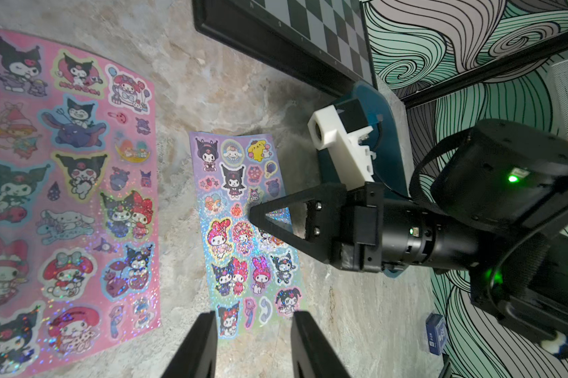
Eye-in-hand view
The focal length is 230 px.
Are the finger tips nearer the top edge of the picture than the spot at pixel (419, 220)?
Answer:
No.
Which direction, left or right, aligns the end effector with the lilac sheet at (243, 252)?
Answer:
It's left for the lilac sheet at (243, 252).
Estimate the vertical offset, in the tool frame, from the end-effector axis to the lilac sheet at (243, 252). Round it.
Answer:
Go 6 centimeters down.
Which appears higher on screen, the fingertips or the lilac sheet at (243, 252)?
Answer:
The lilac sheet at (243, 252) is higher in the photo.
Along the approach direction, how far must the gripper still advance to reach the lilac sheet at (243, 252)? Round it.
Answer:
It's 10 centimeters.
